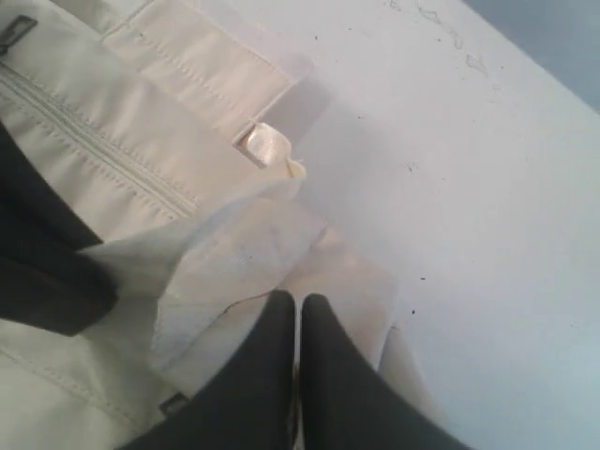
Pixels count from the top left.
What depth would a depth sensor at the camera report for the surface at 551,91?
33.7 cm.
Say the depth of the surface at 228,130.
22.8 cm.
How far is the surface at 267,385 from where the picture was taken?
7.6 cm.
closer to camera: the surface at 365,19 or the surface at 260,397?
The surface at 260,397.
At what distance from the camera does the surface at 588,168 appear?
32.8 cm.
